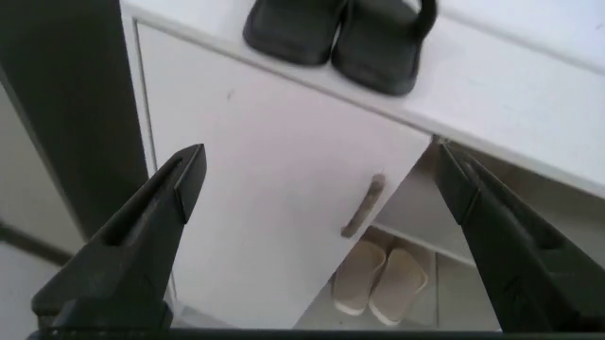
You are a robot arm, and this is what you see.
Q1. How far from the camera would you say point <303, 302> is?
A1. Maybe 52.7 cm.

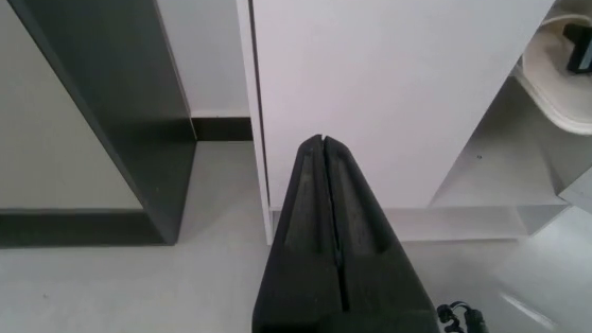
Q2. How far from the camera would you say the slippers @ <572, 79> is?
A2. Maybe 43.3 cm.

